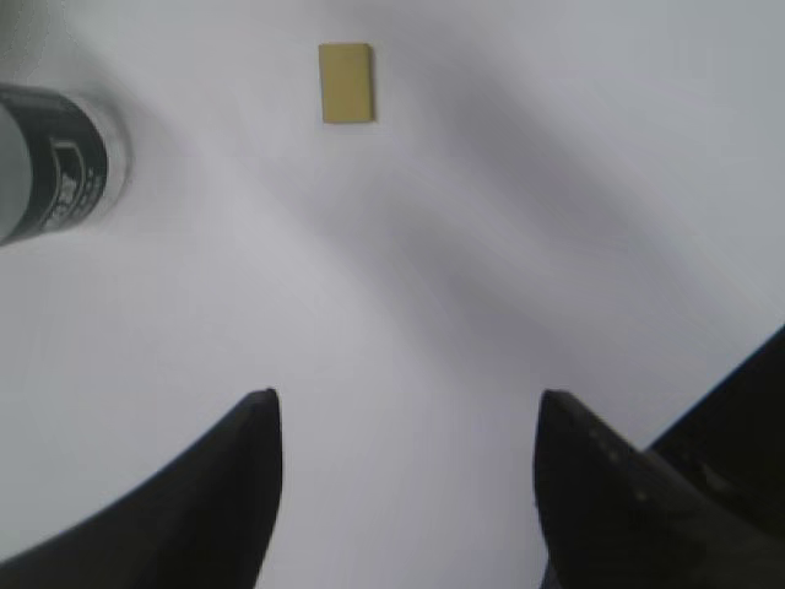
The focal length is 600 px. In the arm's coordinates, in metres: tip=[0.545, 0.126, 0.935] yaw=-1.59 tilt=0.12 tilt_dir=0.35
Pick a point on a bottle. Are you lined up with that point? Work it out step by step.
Bottle: at (64, 144)
Going straight down, the gripper lands at: (415, 254)
Offset right in the image ≈ -0.123 m
Offset up in the image ≈ 0.050 m
Image right, in the arm's axes = (cos(yaw), sin(yaw)) = (cos(-1.59), sin(-1.59)) = (-0.019, -1.000)
Image up, in the arm's axes = (-sin(yaw), cos(yaw)) = (1.000, -0.019)
Move = offset right × image right + offset up × image up = -0.123 × (-0.019, -1.000) + 0.050 × (1.000, -0.019) = (0.052, 0.122) m
Goal = tip + move = (0.545, 0.126) + (0.052, 0.122) = (0.597, 0.248) m
Length of the move = √(0.052² + 0.122²) = 0.133 m
Lined up (within 0.02 m)? 0.133 ≥ 0.02, so no
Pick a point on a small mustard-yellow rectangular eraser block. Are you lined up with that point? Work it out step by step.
Small mustard-yellow rectangular eraser block: at (345, 61)
Going straight down, the gripper lands at: (415, 254)
Offset right in the image ≈ -0.031 m
Offset up in the image ≈ 0.081 m
Image right, in the arm's axes = (cos(yaw), sin(yaw)) = (cos(-1.59), sin(-1.59)) = (-0.019, -1.000)
Image up, in the arm's axes = (-sin(yaw), cos(yaw)) = (1.000, -0.019)
Move = offset right × image right + offset up × image up = -0.031 × (-0.019, -1.000) + 0.081 × (1.000, -0.019) = (0.082, 0.029) m
Goal = tip + move = (0.545, 0.126) + (0.082, 0.029) = (0.627, 0.155) m
Length of the move = √(0.082² + 0.029²) = 0.087 m
Lined up (within 0.02 m)? 0.087 ≥ 0.02, so no
